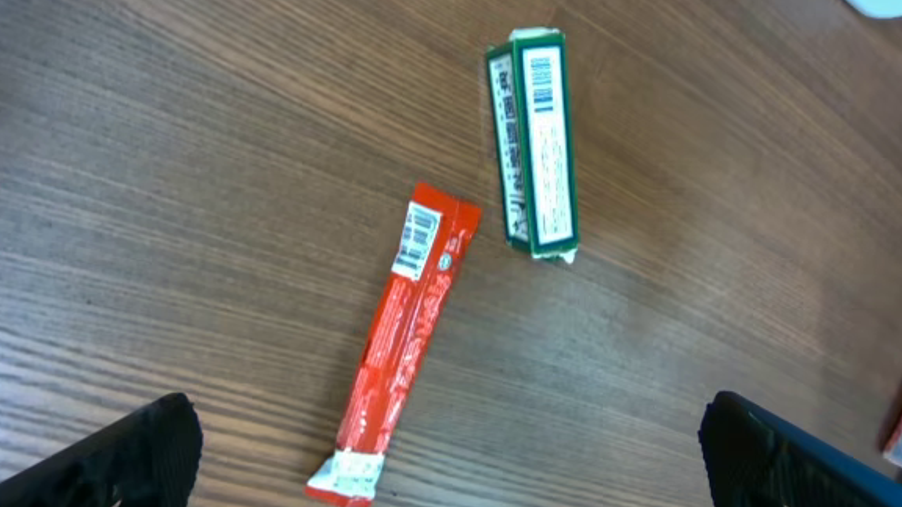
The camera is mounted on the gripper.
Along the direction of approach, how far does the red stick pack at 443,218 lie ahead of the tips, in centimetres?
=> 14.8 cm
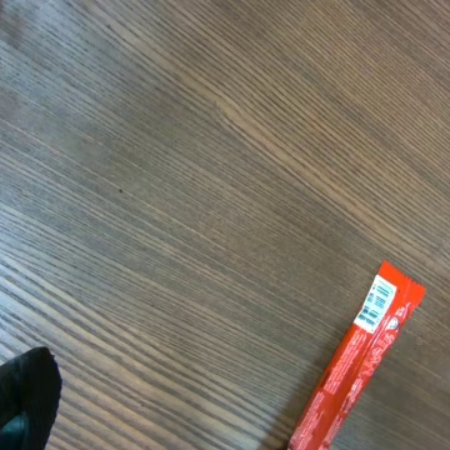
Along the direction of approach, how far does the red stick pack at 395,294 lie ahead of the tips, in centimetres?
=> 13.8 cm
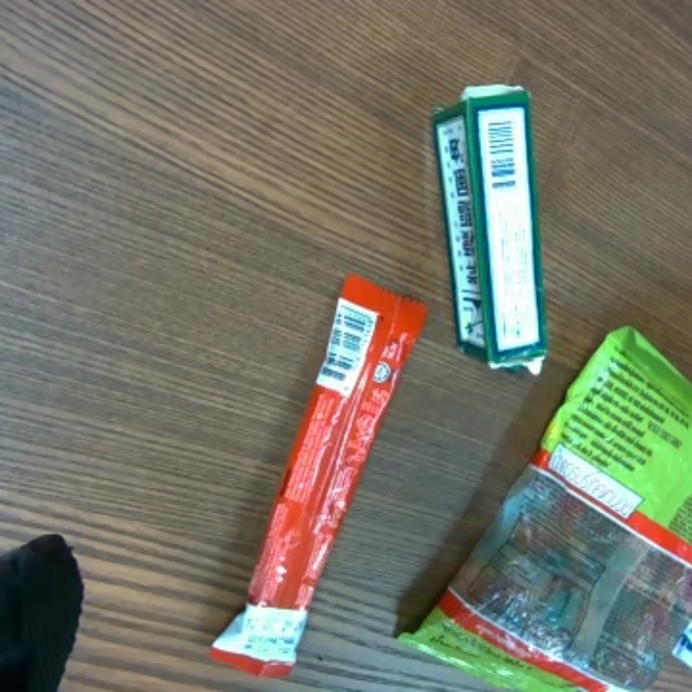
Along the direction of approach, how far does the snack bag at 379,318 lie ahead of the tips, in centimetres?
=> 14.8 cm
